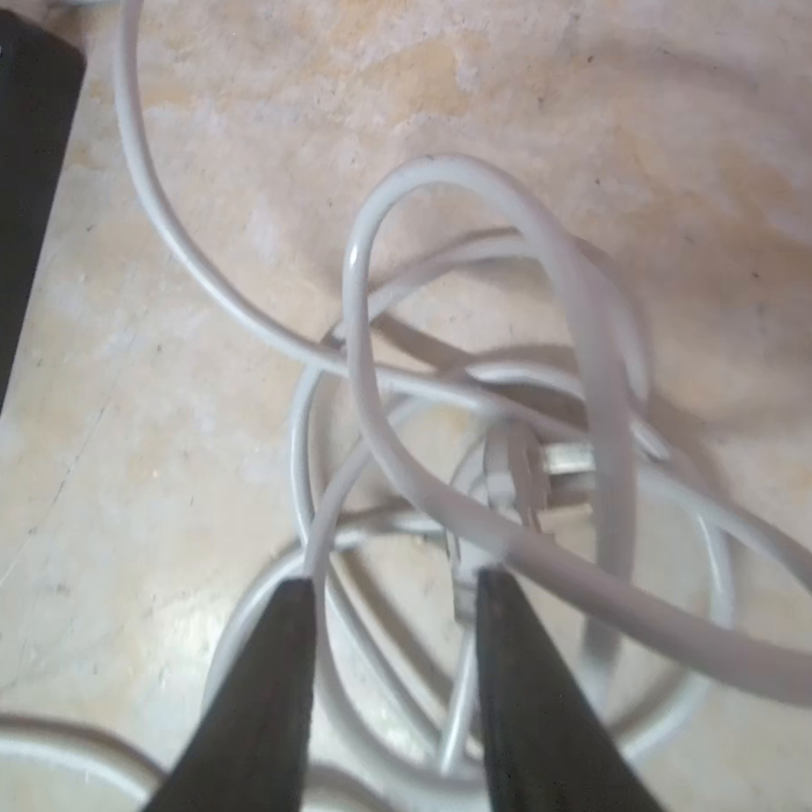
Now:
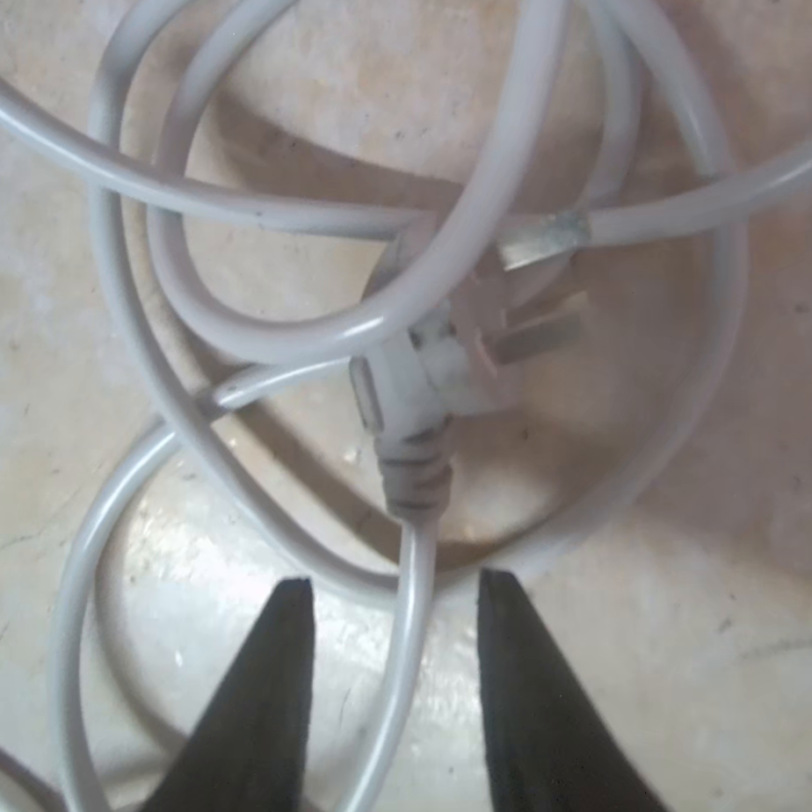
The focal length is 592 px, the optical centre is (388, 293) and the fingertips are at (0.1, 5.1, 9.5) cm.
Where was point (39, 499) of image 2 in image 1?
[197, 566]
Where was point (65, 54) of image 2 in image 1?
[232, 260]
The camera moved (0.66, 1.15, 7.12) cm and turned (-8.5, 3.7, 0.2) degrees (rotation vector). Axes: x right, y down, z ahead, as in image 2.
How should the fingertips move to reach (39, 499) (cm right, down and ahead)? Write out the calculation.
In image 1: (197, 566)
Lens distortion: small
Without the rotation = (197, 566) rotated by (8.5, -3.7, -0.2) degrees = (166, 471)
Parallax in x = 166 - 39 = 127 px
Pixels from centre = 166 - 388 = -222 px
Depth = (focal length × move right - pixels from centre × move ahead) / parallax = (592 × 0.66 - (-222) × 7.12) / 127 = (390.72 - (-1580.64)) / 127 = 1971.36 / 127 = 15.5 cm
Right of the camera ≈ -9.2 cm
Down from the camera ≈ 5.1 cm
From the fingertips = (right, down, depth) - fingertips = (-9.2, 5.1, 15.5) - (0.1, 5.1, 9.5) = (-9.3, 0.0, 6.0) cm
Between the fingers? no
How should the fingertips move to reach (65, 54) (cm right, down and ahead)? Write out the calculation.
In image 1: (232, 260)
Lens distortion: small
Without the rotation = (232, 260) rotated by (8.5, -3.7, -0.2) degrees = (186, 170)
Parallax in x = 186 - 65 = 121 px
Pixels from centre = 186 - 388 = -202 px
Depth = (focal length × move right - pixels from centre × move ahead) / parallax = (592 × 0.66 - (-202) × 7.12) / 121 = (390.72 - (-1438.24)) / 121 = 1828.96 / 121 = 15.1 cm
Right of the camera ≈ -8.3 cm
Down from the camera ≈ -5.7 cm
From the fingertips = (right, down, depth) - fingertips = (-8.3, -5.7, 15.1) - (0.1, 5.1, 9.5) = (-8.4, -10.8, 5.6) cm
Between the fingers? no
